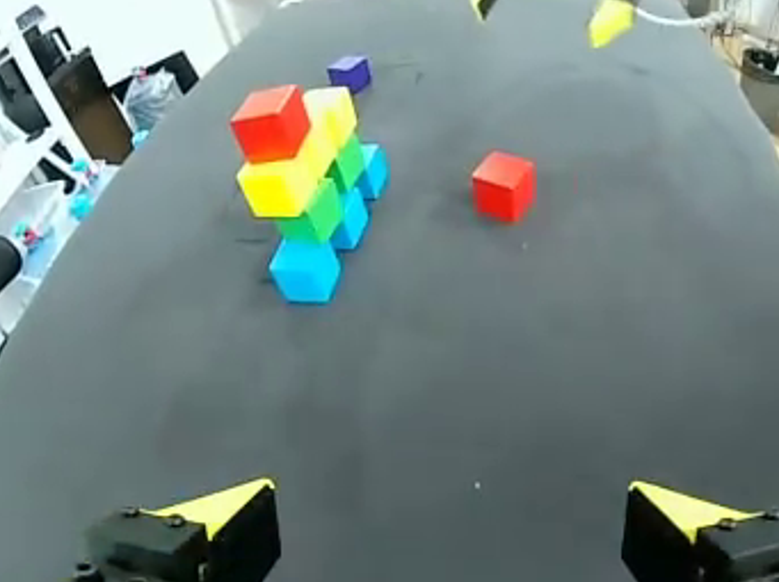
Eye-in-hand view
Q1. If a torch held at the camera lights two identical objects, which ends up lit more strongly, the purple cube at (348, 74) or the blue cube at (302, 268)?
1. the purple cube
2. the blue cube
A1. 2. the blue cube

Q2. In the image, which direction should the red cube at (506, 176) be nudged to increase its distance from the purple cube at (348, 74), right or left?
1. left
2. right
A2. 2. right

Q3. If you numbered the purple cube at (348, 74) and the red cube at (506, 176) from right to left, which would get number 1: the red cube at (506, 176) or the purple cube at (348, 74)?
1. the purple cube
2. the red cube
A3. 2. the red cube

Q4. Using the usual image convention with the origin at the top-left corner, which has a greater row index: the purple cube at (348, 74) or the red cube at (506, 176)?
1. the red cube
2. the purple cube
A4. 1. the red cube

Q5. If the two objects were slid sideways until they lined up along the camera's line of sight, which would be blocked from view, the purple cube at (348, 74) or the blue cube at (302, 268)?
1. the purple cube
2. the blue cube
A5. 1. the purple cube

